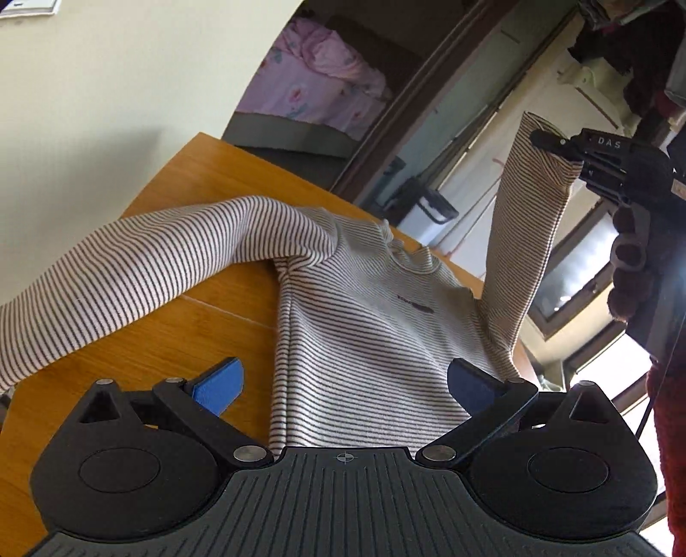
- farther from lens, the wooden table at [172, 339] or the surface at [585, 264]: surface at [585, 264]
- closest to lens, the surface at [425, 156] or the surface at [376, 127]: surface at [376, 127]
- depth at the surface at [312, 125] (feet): 5
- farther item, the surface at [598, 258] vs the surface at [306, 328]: surface at [598, 258]
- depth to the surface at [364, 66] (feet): 5
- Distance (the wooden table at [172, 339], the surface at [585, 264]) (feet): 7
